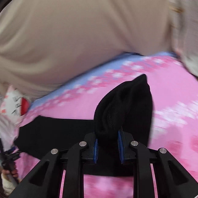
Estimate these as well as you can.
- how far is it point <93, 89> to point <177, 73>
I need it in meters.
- 0.350 meters
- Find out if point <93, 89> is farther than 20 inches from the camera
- no
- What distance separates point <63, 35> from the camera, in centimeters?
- 32.4 centimeters
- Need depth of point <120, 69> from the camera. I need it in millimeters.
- 411 millimeters
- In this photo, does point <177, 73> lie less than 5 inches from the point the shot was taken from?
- no
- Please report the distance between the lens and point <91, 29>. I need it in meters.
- 0.320 meters
